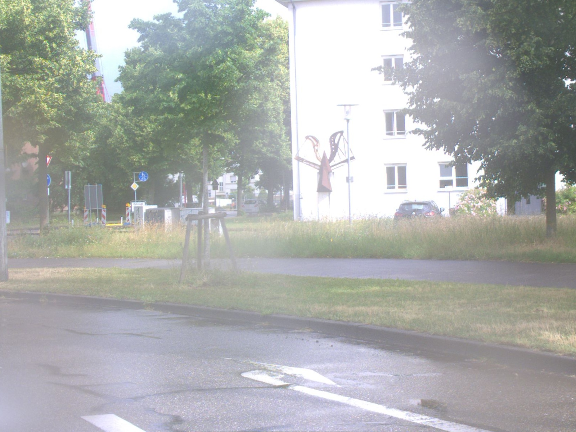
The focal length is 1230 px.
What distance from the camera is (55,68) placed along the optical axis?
87.5ft

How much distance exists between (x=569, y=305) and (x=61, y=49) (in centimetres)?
1507

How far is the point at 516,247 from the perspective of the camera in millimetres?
25310

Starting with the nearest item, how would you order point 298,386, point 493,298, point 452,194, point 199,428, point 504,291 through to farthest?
point 199,428 < point 298,386 < point 493,298 < point 504,291 < point 452,194

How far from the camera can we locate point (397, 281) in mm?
20554

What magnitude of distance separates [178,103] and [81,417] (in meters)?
12.2

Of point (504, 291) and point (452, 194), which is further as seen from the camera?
point (452, 194)

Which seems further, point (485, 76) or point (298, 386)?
point (485, 76)

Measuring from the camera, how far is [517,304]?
52.6 ft

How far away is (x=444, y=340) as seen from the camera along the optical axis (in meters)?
12.5

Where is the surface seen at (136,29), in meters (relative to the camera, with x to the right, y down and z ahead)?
(-2.64, -3.24, 21.51)

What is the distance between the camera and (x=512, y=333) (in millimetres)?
12452

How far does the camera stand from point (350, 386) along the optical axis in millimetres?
10188

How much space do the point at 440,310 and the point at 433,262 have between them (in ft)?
29.9

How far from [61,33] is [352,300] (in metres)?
12.3

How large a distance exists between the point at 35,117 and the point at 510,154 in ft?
34.1

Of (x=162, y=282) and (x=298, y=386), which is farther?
(x=162, y=282)

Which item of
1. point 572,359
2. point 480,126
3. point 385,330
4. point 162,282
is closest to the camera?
point 572,359

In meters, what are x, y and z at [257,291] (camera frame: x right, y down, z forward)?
(-0.48, 1.18, 19.48)

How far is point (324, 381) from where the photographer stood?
1049 cm

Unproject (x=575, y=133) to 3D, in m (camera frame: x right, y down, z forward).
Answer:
(6.01, -1.71, 25.84)

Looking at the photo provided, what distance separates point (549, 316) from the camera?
13.8m

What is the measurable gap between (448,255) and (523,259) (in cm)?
215
